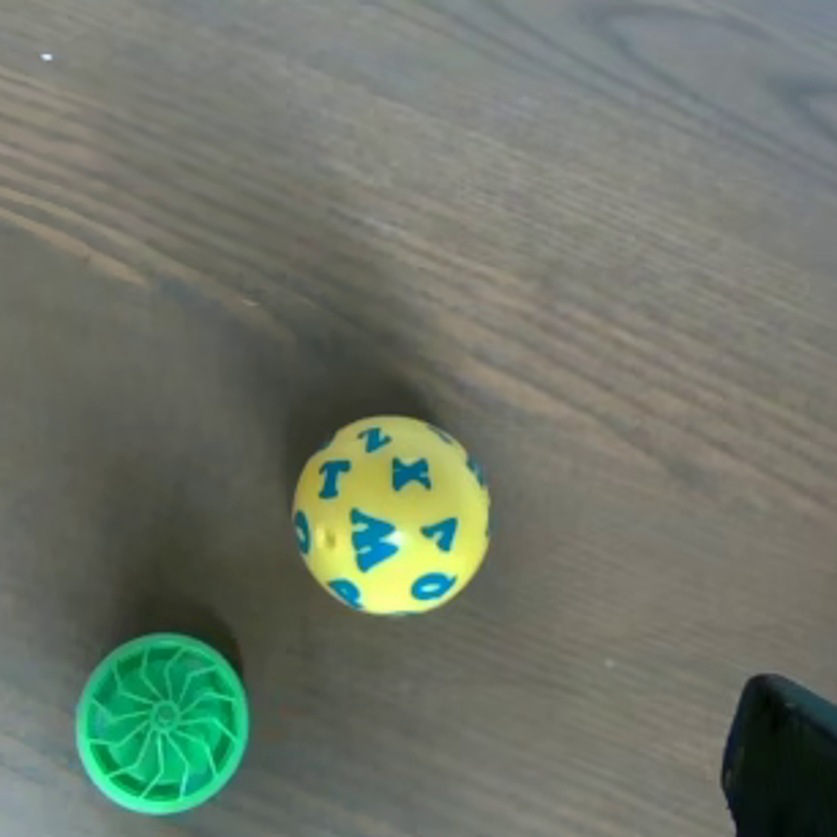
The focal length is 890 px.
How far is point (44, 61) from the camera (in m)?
0.389
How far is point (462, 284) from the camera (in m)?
0.379
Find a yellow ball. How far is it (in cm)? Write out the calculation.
Location: (391, 503)
Edges: (295, 515), (489, 515)
Size in pixels = 489 - 295 = 194 px
Real size ≈ 6.0 cm
Distance = focal length · real size / size in pixels = 890 · 6.0 / 194 = 27.5 cm
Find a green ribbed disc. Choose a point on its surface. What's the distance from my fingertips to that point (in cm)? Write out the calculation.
Where the fingertips would meet: pixel (285, 724), depth ≈ 9.5 cm
Green ribbed disc: pixel (162, 721), depth ≈ 26.2 cm
Forward = object depth - fingertip depth = 26.2 - 9.5 = 16.7 cm
Right of the fingertips ≈ -3.8 cm
Down from the fingertips ≈ 5.8 cm
Distance = √(forward² + right² + down²) = √(16.7² + (-3.8)² + 5.8²) = 18.1 cm
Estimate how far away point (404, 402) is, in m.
0.351
